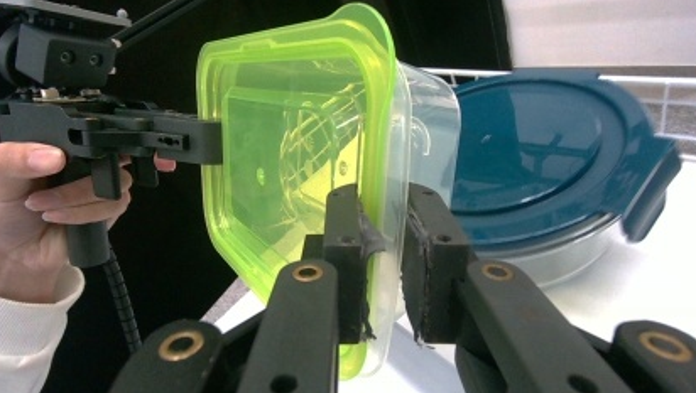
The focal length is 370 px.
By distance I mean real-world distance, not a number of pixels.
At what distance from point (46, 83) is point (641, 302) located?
19.80 inches

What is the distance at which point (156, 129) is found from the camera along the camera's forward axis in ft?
0.643

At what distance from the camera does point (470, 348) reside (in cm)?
7.1

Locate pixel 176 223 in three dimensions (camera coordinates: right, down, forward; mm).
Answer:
(-562, 88, 1202)

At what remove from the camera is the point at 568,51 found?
1.424 metres

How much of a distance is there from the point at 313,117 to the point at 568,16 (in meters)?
1.554

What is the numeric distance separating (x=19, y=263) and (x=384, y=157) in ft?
0.883

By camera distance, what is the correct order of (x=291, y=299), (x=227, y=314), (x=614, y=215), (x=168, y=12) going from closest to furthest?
(x=291, y=299) < (x=614, y=215) < (x=227, y=314) < (x=168, y=12)

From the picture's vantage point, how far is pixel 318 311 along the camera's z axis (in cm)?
5.9

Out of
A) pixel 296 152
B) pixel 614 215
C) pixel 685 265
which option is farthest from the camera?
pixel 685 265

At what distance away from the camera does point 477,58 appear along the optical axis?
4.528 feet

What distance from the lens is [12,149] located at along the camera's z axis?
0.178 m

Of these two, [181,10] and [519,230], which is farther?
[181,10]

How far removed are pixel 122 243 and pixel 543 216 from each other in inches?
48.75

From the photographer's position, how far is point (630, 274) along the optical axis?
1.217 feet

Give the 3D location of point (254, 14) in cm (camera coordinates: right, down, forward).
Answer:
(-30.0, -58.6, 116.8)

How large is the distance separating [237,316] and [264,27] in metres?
0.981

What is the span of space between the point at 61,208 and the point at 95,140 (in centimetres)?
6.5

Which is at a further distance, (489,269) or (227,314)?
(227,314)

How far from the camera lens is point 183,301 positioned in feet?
4.263

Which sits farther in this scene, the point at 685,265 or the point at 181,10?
the point at 181,10

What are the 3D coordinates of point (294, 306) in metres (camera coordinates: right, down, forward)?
(-0.009, 0.018, 0.060)

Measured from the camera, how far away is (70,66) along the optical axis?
21.6 cm
